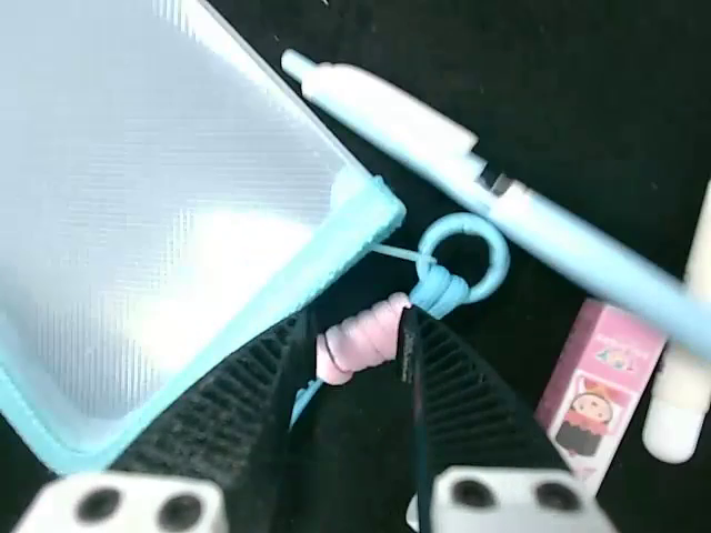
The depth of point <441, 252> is 14.4 centimeters.
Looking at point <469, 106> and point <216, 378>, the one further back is point <469, 106>.
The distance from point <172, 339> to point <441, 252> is 8.8 centimeters.
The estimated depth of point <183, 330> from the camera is 15.9 centimeters.
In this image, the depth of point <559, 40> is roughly 13.2 centimeters.
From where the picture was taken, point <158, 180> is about 15.7 centimeters away.
